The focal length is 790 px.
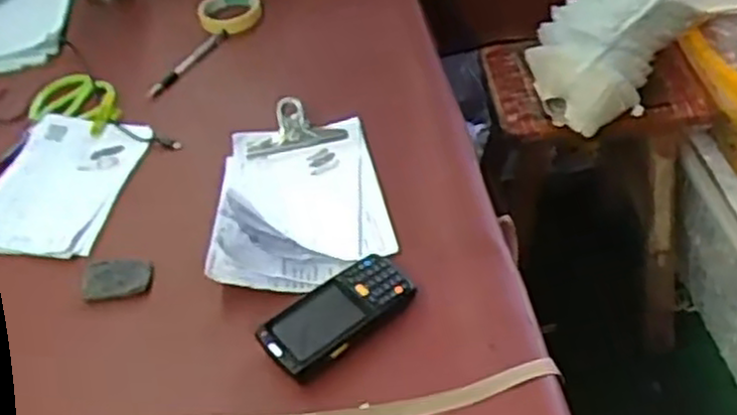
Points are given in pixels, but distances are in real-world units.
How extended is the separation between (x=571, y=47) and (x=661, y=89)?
0.160 metres

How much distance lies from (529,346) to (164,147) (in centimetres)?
51.3

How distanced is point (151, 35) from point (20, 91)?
0.660 feet

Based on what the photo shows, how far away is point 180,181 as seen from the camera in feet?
2.969

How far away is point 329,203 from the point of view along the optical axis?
855 millimetres

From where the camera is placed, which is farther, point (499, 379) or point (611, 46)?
point (611, 46)

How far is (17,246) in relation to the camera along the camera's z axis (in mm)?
865

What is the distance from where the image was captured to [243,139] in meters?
0.927

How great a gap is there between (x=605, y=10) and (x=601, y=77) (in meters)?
0.109

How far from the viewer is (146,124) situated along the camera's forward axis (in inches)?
39.21

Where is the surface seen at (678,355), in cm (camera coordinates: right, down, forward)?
(54.9, 26.2, 139.7)

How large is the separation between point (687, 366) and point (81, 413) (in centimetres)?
108.0

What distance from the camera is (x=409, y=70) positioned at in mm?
1199

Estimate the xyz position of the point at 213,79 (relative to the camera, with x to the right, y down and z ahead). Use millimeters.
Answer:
(-206, -171, 1048)

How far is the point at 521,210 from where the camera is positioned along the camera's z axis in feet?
5.455

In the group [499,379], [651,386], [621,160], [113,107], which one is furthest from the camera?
[621,160]

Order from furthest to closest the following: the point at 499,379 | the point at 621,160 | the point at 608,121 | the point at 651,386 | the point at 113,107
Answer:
1. the point at 621,160
2. the point at 651,386
3. the point at 608,121
4. the point at 113,107
5. the point at 499,379

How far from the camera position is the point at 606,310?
168.6 cm

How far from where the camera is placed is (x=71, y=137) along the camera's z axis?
987 mm

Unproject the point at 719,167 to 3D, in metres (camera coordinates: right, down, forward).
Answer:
(0.594, -0.067, 1.333)

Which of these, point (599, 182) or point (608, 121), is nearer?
point (608, 121)

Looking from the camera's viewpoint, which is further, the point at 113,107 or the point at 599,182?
the point at 599,182

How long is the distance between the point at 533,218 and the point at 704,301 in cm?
37.9
